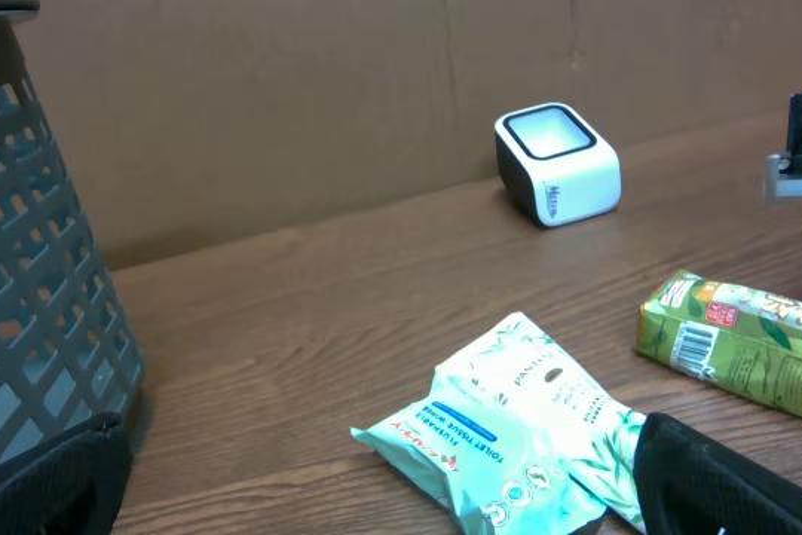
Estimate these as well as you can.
With the gripper as reference, the green-yellow foil packet sits to the right.
Among the cream Pantene tube and the barcode at (694,344), the end effector's fingertips are closer to the cream Pantene tube.
Counting only the direction the gripper points, the green-yellow foil packet is ahead of the jaw tips by 0.149 metres.
